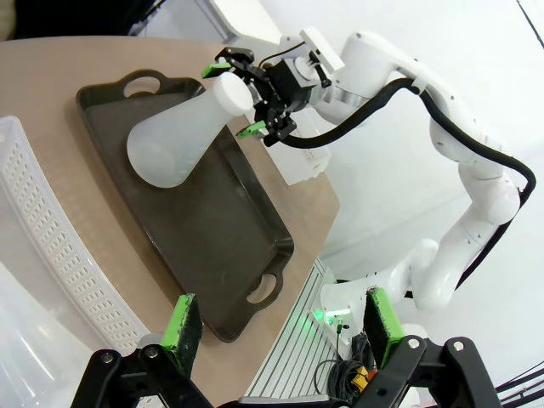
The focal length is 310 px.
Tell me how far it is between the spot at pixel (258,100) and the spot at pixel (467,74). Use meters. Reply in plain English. The spot at pixel (258,100) and the spot at pixel (467,74) sit about 1.182 m from each other.
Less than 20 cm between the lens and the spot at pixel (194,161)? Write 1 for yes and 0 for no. 0
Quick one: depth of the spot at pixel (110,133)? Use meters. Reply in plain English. The spot at pixel (110,133) appears at a camera distance of 0.371 m.
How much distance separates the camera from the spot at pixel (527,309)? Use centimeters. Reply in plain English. The spot at pixel (527,309) lies at roughly 118.0 cm from the camera.
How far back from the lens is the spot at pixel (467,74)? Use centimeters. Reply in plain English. The spot at pixel (467,74) sits 107.8 cm from the camera.
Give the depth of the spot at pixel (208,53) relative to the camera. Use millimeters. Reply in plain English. From where the picture was taken, the spot at pixel (208,53) is about 680 mm away.
